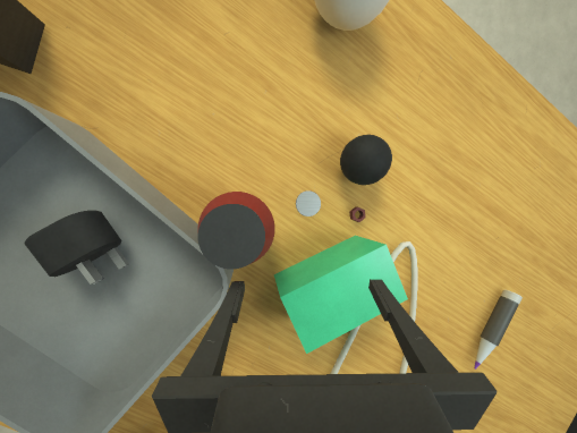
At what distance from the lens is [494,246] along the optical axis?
247 mm

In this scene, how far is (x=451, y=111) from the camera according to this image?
23.1 centimetres

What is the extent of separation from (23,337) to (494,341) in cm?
43.3

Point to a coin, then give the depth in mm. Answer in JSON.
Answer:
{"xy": [307, 203], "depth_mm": 210}

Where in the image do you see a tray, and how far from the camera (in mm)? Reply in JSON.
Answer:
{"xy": [71, 321], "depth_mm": 183}

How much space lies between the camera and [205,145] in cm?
19.5

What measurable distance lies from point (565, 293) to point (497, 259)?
10.6 cm

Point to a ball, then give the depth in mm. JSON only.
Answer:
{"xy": [365, 159], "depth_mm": 176}

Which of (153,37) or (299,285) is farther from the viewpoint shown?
(153,37)

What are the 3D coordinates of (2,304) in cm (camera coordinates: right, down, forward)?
(-22.5, 6.9, 17.5)

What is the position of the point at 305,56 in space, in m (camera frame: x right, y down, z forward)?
(0.015, -0.147, 0.205)

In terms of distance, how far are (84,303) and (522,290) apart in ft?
1.441

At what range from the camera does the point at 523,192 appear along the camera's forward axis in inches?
9.81

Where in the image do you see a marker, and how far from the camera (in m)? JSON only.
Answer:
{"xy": [497, 324], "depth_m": 0.237}

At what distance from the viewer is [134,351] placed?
0.192 m

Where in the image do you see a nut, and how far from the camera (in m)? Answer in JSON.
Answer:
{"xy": [361, 214], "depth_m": 0.218}

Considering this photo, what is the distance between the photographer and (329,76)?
0.687ft

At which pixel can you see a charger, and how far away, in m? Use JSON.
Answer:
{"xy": [76, 245], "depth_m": 0.151}

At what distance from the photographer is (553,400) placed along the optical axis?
27.0cm

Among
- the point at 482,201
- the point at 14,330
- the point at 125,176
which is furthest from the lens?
the point at 482,201

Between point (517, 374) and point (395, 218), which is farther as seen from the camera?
point (517, 374)

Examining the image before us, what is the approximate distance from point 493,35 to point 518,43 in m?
0.127

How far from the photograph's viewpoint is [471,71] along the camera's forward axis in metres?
0.232
